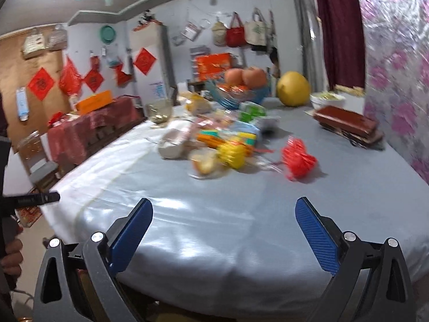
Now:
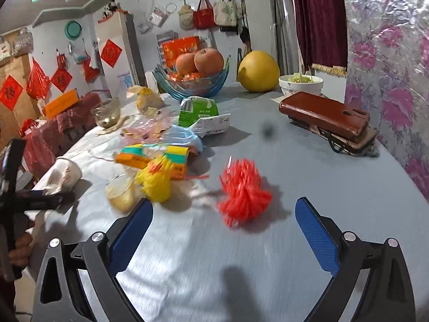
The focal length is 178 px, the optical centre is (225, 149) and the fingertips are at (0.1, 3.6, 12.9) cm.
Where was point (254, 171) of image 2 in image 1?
[304, 146]
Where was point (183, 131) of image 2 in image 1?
[246, 125]
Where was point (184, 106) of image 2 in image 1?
[242, 108]
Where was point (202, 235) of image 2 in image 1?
[273, 184]
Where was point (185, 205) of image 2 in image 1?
[255, 169]
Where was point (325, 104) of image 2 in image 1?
[347, 114]
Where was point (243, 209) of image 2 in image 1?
[300, 165]
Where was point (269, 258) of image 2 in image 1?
[319, 196]
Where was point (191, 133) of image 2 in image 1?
[253, 126]
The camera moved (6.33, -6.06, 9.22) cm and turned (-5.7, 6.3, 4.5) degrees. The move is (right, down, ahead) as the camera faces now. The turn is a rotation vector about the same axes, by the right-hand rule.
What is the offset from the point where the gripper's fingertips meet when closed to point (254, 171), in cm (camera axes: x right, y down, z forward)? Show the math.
Match in image 1: (304, 146)
Lens distortion: small
With the camera's turn undone = (304, 146) rotated by (5.7, -6.3, -4.5) degrees = (281, 123)
Shift in y = 123 - 171 = -48 px
Pixels from centre = 123 - 149 = -26 px
Depth = (focal length * move down - pixels from centre * move ahead) / shift = (178 * (-6.06) - (-26) * 9.22) / (-48) = (-1078.68 - (-239.72)) / (-48) = -838.96 / (-48) = 17.5 cm
Right of the camera = (x - centre x) * depth / focal length = (254 - 225) * 17.5 / 178 = 2.9 cm
Down from the camera = (y - centre y) * depth / focal length = (171 - 149) * 17.5 / 178 = 2.2 cm
From the fingertips = (right, down, depth) - fingertips = (2.9, 2.2, 17.5) - (0.1, 3.6, 12.9) = (2.8, -1.4, 4.6) cm
Would closing now pinch that exact spot? no
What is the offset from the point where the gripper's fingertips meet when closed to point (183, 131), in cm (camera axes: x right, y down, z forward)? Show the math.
Match in image 1: (246, 125)
Lens distortion: small
With the camera's turn undone = (246, 125) rotated by (5.7, -6.3, -4.5) degrees = (224, 106)
Shift in x = 224 - 183 = 41 px
Pixels from centre = 224 - 225 = -1 px
Depth = (focal length * move right - pixels from centre * move ahead) / shift = (178 * 6.33 - (-1) * 9.22) / 41 = (1126.74 - (-9.22)) / 41 = 1135.96 / 41 = 27.7 cm
Right of the camera = (x - centre x) * depth / focal length = (183 - 225) * 27.7 / 178 = -6.5 cm
Down from the camera = (y - centre y) * depth / focal length = (131 - 149) * 27.7 / 178 = -2.8 cm
From the fingertips = (right, down, depth) - fingertips = (-6.5, -2.8, 27.7) - (0.1, 3.6, 12.9) = (-6.6, -6.4, 14.8) cm
Would closing now pinch that exact spot? no
